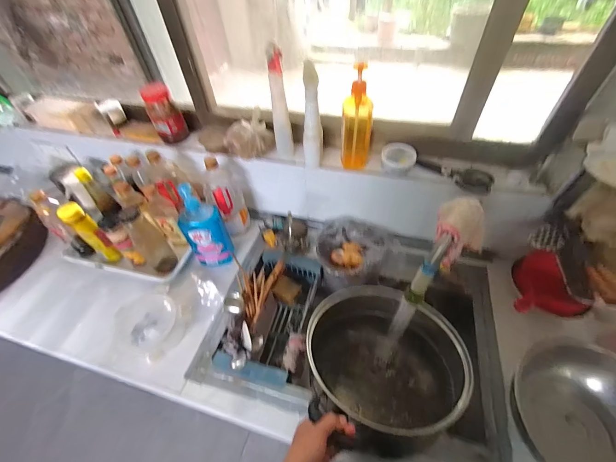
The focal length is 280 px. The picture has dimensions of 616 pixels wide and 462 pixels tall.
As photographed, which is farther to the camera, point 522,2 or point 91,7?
point 91,7

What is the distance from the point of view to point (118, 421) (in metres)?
1.47

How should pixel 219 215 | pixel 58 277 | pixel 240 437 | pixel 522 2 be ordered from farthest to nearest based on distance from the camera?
pixel 240 437, pixel 58 277, pixel 219 215, pixel 522 2

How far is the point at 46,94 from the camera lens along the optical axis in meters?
1.10

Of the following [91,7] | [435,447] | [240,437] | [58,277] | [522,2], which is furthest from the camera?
[91,7]

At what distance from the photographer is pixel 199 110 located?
0.90 meters

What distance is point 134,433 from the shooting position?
4.807 ft

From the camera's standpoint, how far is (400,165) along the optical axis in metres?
0.75

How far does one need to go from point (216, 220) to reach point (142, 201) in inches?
10.14

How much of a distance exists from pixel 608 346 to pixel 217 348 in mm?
967

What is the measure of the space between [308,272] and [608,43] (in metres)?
0.86

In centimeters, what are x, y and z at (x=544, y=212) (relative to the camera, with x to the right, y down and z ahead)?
(60.2, -4.7, 71.2)

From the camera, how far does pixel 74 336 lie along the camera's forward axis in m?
0.81

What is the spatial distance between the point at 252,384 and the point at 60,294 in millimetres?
703

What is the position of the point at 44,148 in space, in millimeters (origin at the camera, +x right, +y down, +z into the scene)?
(-1139, -356, 1212)

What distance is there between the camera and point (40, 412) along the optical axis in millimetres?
1409

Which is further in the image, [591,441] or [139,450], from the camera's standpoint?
[139,450]

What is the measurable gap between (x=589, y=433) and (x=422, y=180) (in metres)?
0.65

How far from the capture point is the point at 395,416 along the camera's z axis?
0.61 meters

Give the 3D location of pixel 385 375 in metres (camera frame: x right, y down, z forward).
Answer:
(0.181, 0.340, 0.658)

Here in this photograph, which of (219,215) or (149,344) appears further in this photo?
(219,215)

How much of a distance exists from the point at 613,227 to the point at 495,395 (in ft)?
1.40

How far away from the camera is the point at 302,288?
36.32 inches
